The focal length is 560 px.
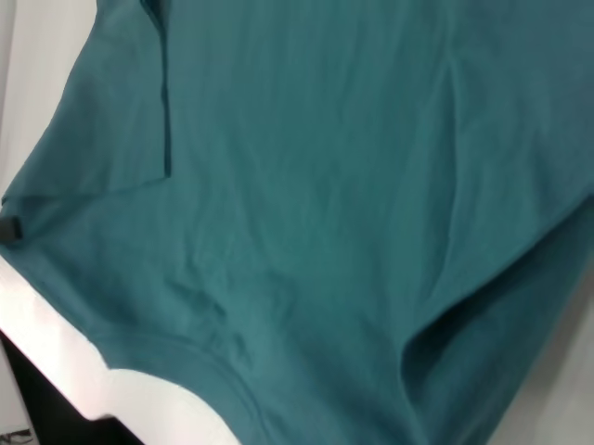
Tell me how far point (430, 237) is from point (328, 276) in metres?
0.066

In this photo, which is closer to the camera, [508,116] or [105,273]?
[508,116]

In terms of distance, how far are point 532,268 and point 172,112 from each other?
0.956 feet

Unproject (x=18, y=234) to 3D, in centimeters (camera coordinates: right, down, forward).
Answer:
(-28.4, 1.0, 56.7)

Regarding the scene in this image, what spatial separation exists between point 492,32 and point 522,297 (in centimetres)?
10.5

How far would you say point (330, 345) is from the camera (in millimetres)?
282

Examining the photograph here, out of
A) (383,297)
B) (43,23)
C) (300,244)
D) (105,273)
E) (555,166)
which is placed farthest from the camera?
(43,23)

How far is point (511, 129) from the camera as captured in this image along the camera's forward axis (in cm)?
21.9

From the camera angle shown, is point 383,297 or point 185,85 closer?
point 383,297

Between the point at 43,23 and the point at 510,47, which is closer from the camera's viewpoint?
the point at 510,47

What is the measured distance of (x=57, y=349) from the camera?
0.568 metres

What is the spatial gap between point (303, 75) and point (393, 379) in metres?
0.168

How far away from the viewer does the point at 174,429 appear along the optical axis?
41.0 cm

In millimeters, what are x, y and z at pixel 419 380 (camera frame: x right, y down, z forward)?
(50, 67, 242)

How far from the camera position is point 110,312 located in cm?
46.1

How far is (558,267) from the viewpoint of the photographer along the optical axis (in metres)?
0.212

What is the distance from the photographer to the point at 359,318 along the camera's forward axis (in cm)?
27.3

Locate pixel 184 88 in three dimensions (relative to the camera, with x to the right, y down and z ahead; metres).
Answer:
(-0.086, -0.098, 0.408)

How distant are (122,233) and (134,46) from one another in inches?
6.08

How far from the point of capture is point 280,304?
1.021 feet

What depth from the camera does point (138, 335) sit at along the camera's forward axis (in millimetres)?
426

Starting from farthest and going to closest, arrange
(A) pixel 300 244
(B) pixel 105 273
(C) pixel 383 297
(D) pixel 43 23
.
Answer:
(D) pixel 43 23, (B) pixel 105 273, (A) pixel 300 244, (C) pixel 383 297

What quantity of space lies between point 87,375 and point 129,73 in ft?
0.898
